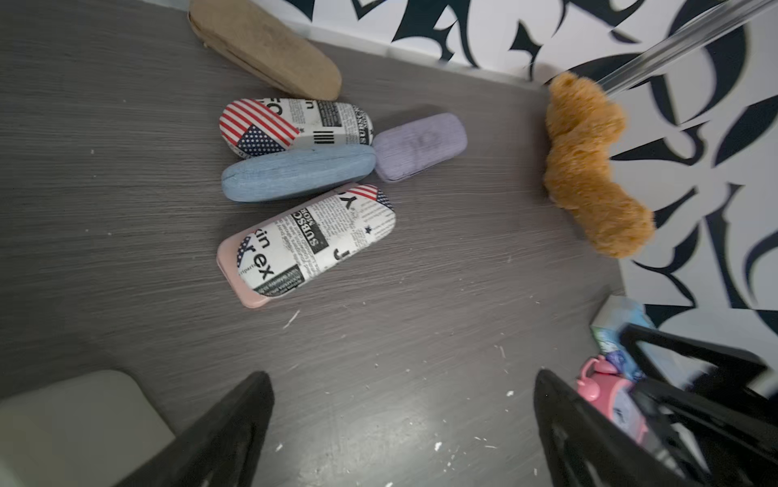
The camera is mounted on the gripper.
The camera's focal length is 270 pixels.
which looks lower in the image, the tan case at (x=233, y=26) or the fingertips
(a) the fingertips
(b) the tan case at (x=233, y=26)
a
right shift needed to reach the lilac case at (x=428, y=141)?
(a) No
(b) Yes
b
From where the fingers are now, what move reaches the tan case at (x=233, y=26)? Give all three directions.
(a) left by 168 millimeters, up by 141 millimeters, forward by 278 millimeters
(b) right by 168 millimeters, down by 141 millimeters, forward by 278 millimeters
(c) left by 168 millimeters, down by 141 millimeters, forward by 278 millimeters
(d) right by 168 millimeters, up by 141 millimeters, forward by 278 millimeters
a
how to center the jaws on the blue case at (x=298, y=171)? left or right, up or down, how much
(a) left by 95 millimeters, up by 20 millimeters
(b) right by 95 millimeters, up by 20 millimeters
a
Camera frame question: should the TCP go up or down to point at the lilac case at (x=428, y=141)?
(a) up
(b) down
a
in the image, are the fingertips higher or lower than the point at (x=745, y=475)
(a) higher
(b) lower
a
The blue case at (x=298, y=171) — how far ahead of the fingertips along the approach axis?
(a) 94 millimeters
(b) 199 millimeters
b
